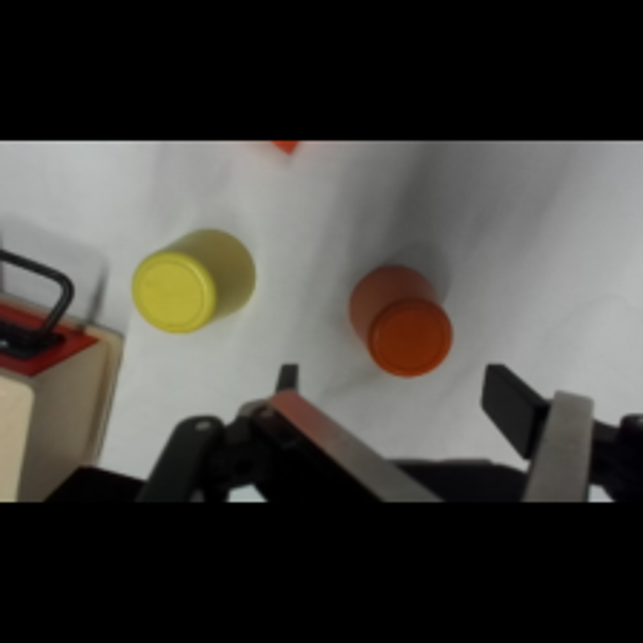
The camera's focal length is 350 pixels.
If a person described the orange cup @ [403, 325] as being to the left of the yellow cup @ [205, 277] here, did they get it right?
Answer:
no
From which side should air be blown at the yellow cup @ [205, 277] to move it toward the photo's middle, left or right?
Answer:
left
